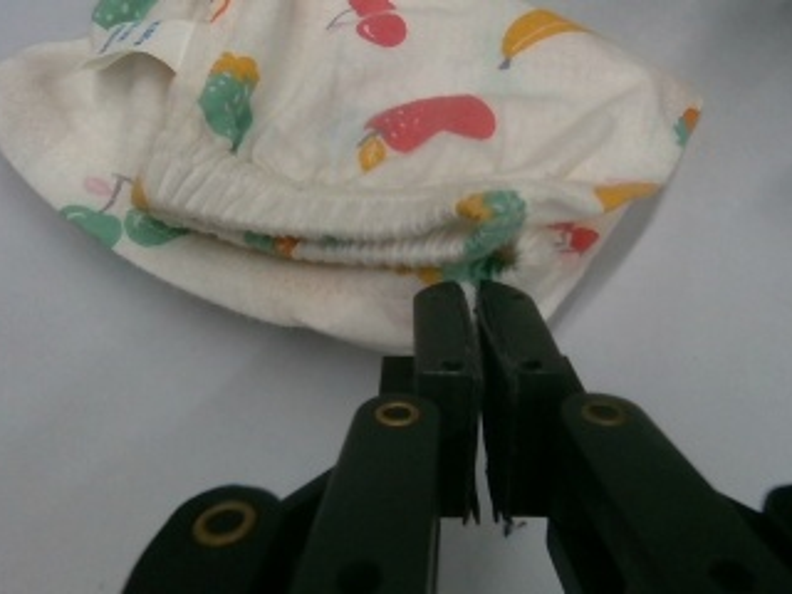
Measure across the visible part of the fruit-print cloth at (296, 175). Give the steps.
True size ≈ 15.7 cm
Edges: (23, 175), (669, 175)
Size in the image = 669 - 23 = 646 px
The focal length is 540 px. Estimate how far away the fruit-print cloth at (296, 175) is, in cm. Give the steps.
Depth = focal length × true size / size in the image = 540 × 15.7 / 646 = 13.1 cm
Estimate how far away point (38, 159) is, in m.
0.13
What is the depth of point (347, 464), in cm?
6.1
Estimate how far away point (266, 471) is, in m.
0.12
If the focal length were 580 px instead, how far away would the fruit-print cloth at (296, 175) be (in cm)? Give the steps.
Depth = focal length × true size / size in the image = 580 × 15.7 / 646 = 14.1 cm
